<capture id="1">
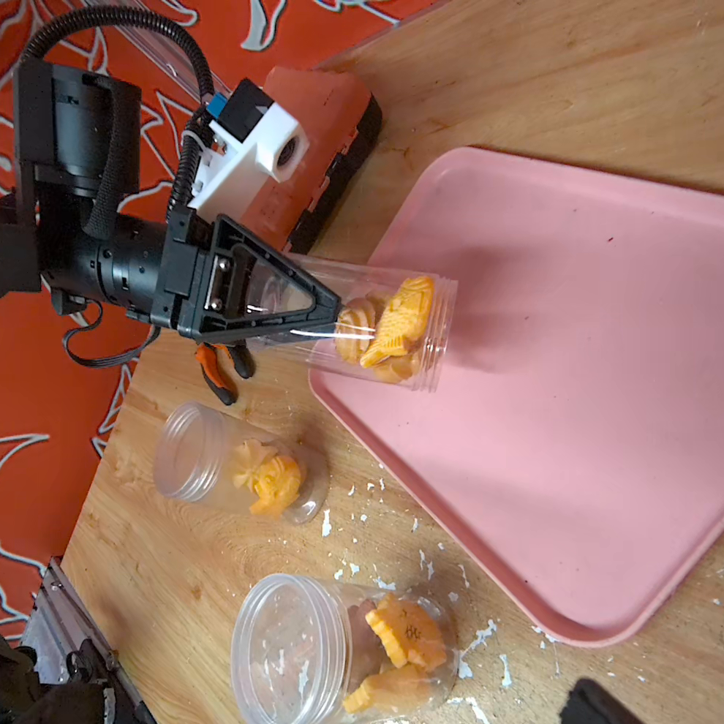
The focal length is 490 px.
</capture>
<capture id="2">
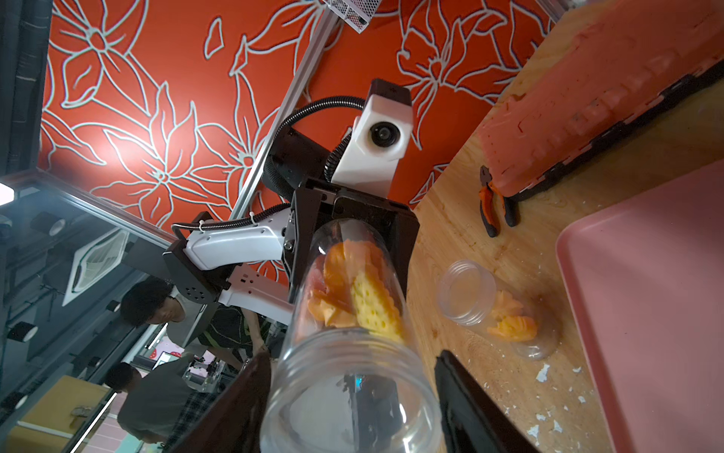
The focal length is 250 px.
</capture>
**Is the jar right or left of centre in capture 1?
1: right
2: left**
2

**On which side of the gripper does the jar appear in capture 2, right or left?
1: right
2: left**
1

